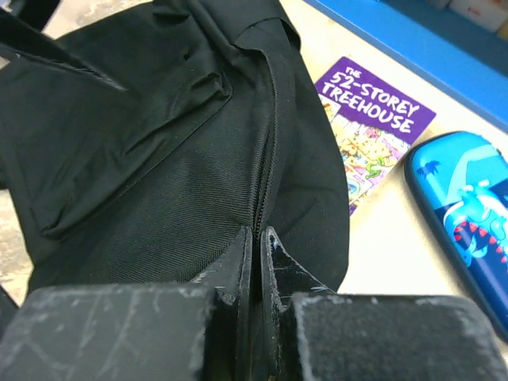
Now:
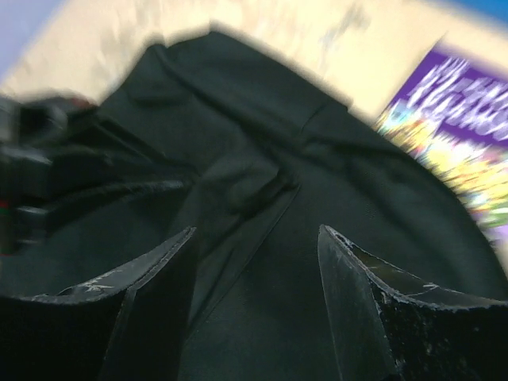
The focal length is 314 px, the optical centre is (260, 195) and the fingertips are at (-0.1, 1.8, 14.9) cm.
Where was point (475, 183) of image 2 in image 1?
[359, 149]
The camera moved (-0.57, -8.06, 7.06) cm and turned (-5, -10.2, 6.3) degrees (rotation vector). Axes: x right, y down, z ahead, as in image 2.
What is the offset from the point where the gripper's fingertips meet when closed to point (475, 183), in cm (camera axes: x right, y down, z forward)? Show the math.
Same point in image 1: (359, 149)
Lens distortion: small
Corrected for the turn = (359, 149) rotated by (5, 10.2, -6.3) degrees = (419, 101)
Shift in y = 101 − 183 = -82 px
Pixels from centre = 101 − 195 = -94 px
Depth = (focal length × move down − pixels from centre × move ahead) / shift = (314 × (-8.06) − (-94) × 7.06) / (-82) = (-2530.84 − (-663.64)) / (-82) = -1867.2 / (-82) = 22.8 cm
Right of the camera ≈ 15.9 cm
Down from the camera ≈ -0.9 cm
Offset = (right, down, depth) − fingertips = (15.9, -0.9, 22.8) − (-0.1, 1.8, 14.9) = (16.0, -2.7, 7.9) cm
Between the fingers? no
